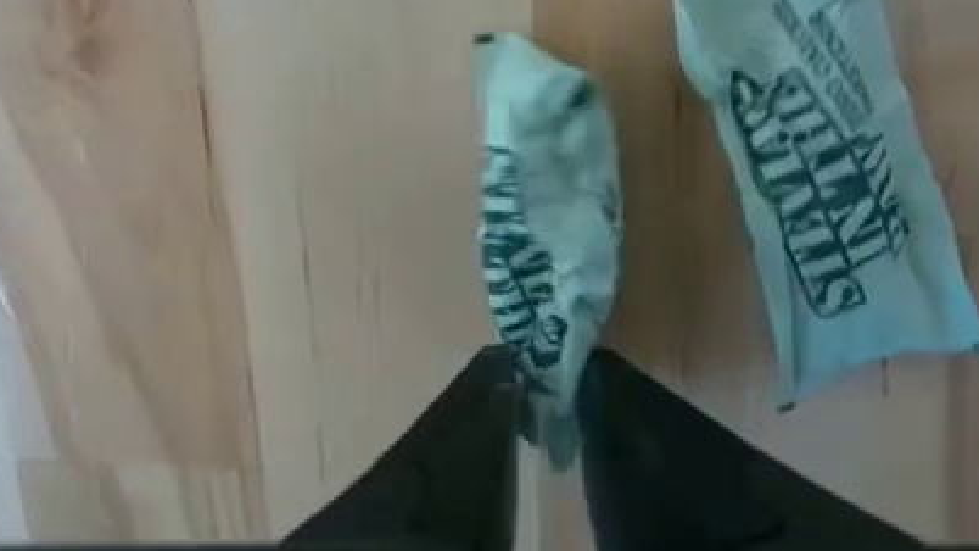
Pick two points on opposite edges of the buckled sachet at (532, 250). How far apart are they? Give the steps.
Physical span ≈ 1.8 cm
Endpoints: (480, 252), (621, 247)
Span in the image = √((621 - 480)² + (252 - 247)²) = 141 px
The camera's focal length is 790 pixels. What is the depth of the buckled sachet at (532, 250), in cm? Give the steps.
Distance from the camera = focal length × physical span / span in the image = 790 × 1.8 / 141 = 10.1 cm
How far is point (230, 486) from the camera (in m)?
0.129
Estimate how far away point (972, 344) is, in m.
0.100
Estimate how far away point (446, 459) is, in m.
0.072
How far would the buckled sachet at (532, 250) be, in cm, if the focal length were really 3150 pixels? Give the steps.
Distance from the camera = focal length × physical span / span in the image = 3150 × 1.8 / 141 = 40.2 cm
